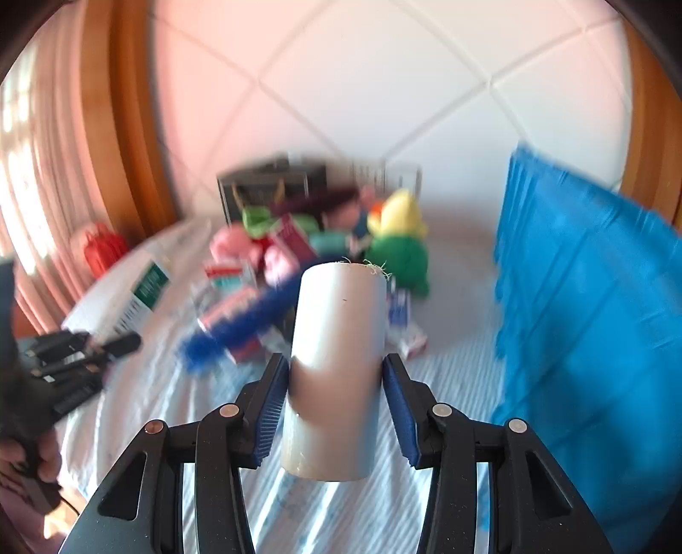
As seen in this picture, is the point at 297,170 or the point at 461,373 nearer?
the point at 461,373

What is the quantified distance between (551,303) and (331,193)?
0.396m

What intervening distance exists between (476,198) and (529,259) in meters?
0.416

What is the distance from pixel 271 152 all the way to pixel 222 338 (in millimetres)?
549

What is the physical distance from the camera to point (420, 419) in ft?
0.225

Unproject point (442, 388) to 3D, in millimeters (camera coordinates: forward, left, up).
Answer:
(322, -147, -135)

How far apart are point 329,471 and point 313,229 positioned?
1.470 ft

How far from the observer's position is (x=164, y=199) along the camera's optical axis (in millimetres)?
762

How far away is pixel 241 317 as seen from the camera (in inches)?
13.23

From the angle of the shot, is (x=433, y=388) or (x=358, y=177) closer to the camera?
(x=433, y=388)

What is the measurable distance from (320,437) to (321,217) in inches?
17.66

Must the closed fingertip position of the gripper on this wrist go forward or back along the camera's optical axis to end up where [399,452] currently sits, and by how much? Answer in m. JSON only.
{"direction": "forward", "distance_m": 0.130}

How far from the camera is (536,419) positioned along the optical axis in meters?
0.132

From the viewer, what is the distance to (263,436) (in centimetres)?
7.0

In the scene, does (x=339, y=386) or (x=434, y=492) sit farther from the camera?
(x=339, y=386)

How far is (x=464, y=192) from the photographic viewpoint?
22.32 inches

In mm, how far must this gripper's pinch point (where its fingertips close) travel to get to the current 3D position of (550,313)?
173

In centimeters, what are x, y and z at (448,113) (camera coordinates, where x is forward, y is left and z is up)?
(45.9, -25.7, 40.4)

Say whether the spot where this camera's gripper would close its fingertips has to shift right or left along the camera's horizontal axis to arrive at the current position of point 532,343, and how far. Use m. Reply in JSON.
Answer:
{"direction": "right", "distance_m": 0.172}

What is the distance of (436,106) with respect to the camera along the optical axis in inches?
18.04

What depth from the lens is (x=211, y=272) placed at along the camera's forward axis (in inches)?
18.56

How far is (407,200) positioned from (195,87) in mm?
731

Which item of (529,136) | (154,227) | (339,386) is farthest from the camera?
(154,227)

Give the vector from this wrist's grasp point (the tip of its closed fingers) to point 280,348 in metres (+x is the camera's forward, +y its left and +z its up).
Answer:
(0.224, 0.077, -0.044)

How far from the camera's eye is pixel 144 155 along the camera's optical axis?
0.624 meters

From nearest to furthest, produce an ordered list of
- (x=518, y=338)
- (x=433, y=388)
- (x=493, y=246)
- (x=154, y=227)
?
(x=518, y=338) < (x=433, y=388) < (x=493, y=246) < (x=154, y=227)

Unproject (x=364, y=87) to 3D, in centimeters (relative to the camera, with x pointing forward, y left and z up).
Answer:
(47.5, -6.6, 47.3)
